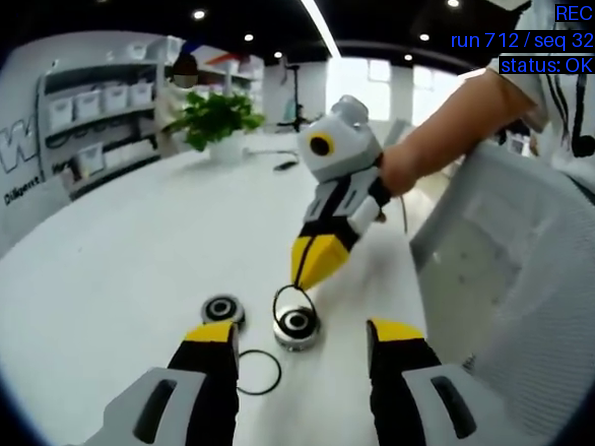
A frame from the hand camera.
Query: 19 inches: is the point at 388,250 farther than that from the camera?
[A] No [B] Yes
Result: A
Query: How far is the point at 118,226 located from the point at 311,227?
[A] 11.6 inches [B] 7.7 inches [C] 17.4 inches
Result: C
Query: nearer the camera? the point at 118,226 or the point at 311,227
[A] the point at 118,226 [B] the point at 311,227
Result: B
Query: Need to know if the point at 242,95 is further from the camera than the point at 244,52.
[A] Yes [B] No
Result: B
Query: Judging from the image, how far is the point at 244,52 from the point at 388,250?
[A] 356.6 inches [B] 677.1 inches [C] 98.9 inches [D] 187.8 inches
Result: D
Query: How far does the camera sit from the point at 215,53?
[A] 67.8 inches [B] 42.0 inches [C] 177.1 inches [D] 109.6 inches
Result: D
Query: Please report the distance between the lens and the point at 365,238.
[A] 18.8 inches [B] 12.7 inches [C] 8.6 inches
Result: B
